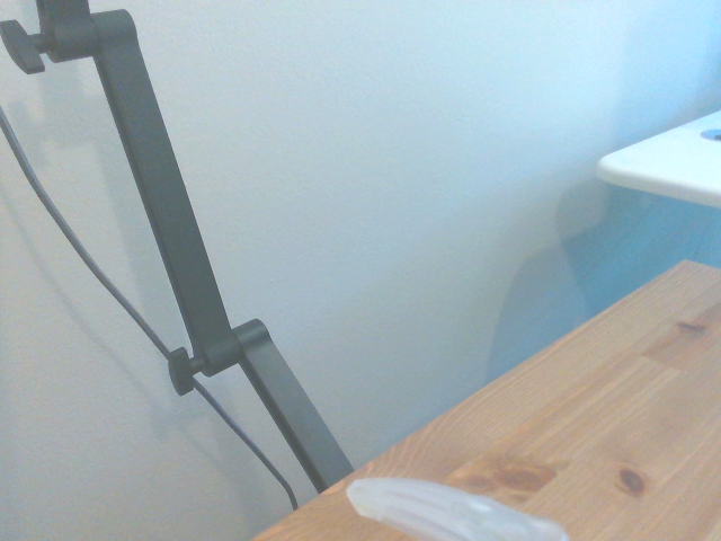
* **line length the spot at pixel (696, 355) to the spot at pixel (475, 21) (inches):** 16.7
* **line length the spot at pixel (559, 274) to the spot at pixel (514, 419) (inches):** 23.9
* **line length the spot at pixel (478, 353) to the spot at pixel (577, 253) (inches):** 9.2
* **farther from viewpoint the spot at pixel (478, 353) vs the spot at pixel (696, 355):** spot at pixel (478, 353)
* **the spot at pixel (559, 274) camera depth (inches):** 40.0
